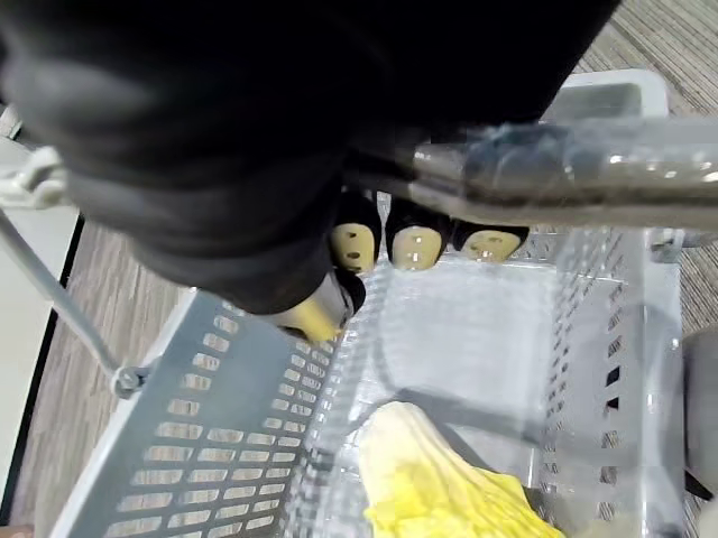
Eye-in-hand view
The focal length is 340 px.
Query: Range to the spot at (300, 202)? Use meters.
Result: About 0.063 m.
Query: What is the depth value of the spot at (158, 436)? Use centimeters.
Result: Approximately 20.8 cm.
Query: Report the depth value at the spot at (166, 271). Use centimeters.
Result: Its depth is about 6.9 cm.
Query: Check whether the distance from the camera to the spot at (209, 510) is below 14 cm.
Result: No
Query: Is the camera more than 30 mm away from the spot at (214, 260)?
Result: Yes
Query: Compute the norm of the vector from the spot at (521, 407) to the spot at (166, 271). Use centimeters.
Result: Estimated: 32.4 cm.
